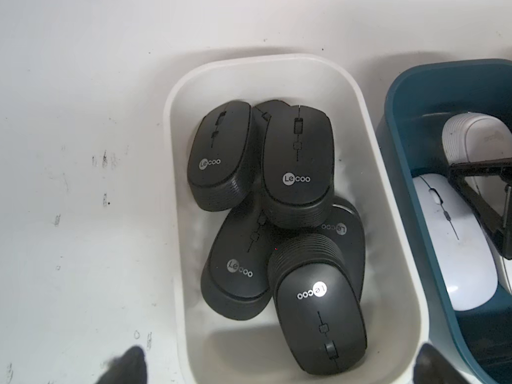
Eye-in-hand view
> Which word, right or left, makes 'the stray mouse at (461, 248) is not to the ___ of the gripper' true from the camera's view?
left
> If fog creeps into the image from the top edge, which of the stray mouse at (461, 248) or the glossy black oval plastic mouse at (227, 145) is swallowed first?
the glossy black oval plastic mouse
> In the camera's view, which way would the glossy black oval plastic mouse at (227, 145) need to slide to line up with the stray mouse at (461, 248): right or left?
right
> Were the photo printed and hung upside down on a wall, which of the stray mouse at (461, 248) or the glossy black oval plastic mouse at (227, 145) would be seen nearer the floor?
the glossy black oval plastic mouse
